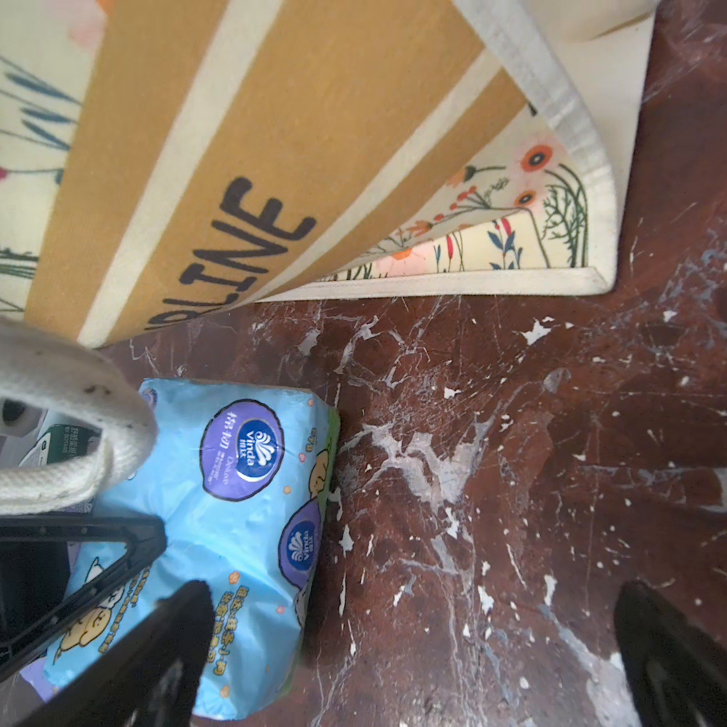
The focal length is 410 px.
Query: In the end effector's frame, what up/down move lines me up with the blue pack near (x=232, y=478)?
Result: 4.6 cm down
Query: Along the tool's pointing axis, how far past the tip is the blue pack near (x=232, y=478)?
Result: 9.2 cm
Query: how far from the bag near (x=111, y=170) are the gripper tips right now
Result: 13.0 cm
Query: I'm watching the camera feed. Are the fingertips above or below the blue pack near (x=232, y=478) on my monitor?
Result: below
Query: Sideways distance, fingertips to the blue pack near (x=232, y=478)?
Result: 8.7 cm left
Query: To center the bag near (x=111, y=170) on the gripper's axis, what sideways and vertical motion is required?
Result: 8.2 cm left / 8.3 cm up
